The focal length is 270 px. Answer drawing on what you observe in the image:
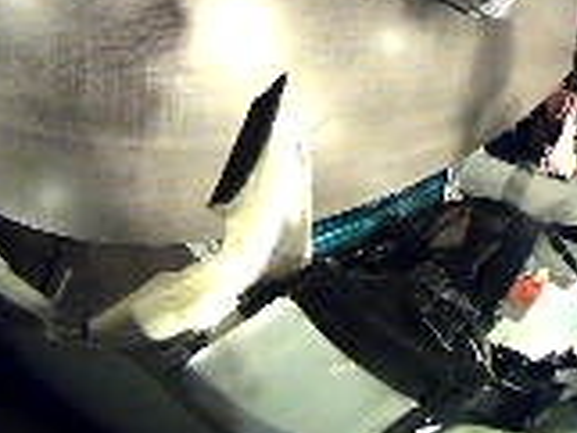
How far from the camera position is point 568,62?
489mm

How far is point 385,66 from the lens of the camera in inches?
8.82

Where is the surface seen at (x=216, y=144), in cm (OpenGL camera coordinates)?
(-5.6, 5.0, -21.9)

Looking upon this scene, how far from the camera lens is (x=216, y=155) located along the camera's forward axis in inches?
8.86

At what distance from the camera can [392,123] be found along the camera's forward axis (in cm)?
27.6

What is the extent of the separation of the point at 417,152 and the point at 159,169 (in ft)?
0.92

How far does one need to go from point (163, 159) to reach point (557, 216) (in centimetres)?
60.2

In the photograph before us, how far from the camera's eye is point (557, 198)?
399 millimetres

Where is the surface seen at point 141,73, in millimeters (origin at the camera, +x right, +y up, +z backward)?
(-103, 78, -165)

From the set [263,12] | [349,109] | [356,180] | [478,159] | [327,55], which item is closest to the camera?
[263,12]

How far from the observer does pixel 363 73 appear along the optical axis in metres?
0.22

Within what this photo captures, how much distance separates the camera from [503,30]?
0.27 m

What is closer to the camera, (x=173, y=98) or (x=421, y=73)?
(x=173, y=98)

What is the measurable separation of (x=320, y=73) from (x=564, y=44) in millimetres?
795

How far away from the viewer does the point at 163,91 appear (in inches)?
7.00

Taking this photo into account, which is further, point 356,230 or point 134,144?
point 356,230

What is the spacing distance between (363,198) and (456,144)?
172mm

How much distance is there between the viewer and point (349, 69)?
213 mm

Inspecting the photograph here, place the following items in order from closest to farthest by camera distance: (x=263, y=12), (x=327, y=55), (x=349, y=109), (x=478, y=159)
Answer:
1. (x=263, y=12)
2. (x=327, y=55)
3. (x=349, y=109)
4. (x=478, y=159)

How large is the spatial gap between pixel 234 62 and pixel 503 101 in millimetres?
460

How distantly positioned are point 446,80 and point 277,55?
0.736 ft

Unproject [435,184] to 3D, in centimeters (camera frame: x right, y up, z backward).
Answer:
(29.5, 4.1, -55.2)

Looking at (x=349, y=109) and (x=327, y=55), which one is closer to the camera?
(x=327, y=55)
